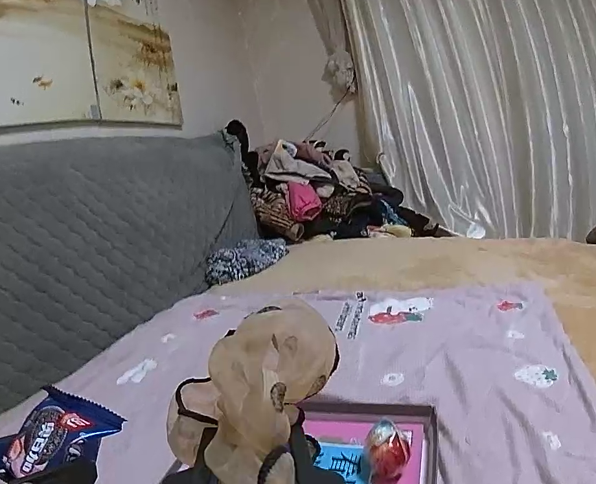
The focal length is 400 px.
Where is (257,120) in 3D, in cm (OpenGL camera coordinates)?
(-27.2, 89.9, -280.7)

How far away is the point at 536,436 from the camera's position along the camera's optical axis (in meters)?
0.39

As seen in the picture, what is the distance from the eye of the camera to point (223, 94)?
93.51 inches

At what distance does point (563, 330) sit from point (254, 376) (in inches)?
30.27

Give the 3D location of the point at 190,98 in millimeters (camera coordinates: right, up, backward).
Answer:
(-542, 792, -1993)

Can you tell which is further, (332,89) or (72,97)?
(332,89)

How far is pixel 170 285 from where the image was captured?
1230 millimetres

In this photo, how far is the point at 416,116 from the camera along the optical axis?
2.44 metres

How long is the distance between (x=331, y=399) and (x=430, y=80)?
2376 mm

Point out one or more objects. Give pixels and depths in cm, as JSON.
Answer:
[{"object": "beige scrunchie", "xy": [266, 389], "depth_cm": 9.5}]

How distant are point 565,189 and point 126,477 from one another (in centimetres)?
286.0

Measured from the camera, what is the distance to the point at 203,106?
211.2 centimetres

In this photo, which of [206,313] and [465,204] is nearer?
[206,313]

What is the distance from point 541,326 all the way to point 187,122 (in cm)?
180.5

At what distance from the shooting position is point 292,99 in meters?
2.79

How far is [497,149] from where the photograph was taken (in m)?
2.34

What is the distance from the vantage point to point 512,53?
2.19 m

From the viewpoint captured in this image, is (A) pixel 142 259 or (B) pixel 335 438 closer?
(B) pixel 335 438
